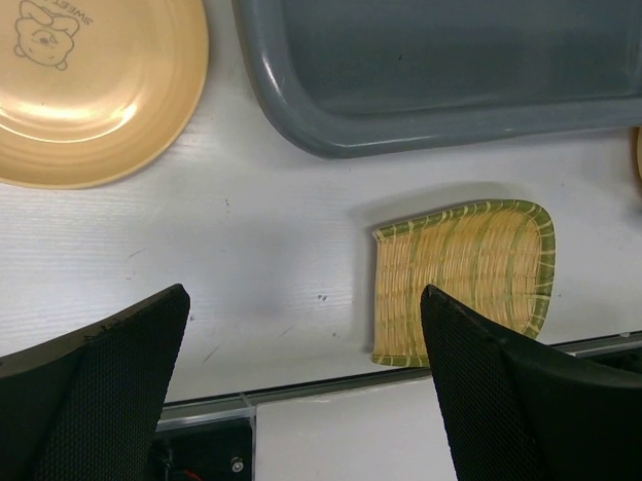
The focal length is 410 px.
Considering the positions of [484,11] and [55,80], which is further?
[484,11]

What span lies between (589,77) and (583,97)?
0.021 metres

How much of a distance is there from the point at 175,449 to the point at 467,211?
33.1 cm

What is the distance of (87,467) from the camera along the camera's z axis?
8.4cm

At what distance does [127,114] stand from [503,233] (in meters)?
0.359

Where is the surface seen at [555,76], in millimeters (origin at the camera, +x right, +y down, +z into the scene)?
(243, -170, 418)

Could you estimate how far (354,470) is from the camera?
0.415 metres

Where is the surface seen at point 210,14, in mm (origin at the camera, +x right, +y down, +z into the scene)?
(-81, -165, 294)

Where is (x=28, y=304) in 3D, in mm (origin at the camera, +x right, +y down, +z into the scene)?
(-211, 46, 286)

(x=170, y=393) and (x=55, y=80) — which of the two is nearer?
(x=55, y=80)

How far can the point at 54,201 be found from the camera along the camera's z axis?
11.02 inches

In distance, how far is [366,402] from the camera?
15.90 inches

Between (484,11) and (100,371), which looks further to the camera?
(484,11)

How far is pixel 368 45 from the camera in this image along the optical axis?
33.9 cm

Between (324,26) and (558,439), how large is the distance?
1.089 feet

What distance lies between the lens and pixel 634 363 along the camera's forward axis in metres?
0.536

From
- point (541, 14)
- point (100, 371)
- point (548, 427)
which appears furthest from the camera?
point (541, 14)

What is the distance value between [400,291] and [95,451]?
311 millimetres

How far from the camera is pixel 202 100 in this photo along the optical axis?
0.303 metres

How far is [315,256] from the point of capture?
0.359m

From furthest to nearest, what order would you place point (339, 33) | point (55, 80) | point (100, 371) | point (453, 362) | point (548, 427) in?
1. point (339, 33)
2. point (55, 80)
3. point (453, 362)
4. point (100, 371)
5. point (548, 427)

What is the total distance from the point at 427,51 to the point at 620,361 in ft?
1.571

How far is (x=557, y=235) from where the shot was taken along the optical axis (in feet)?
1.520
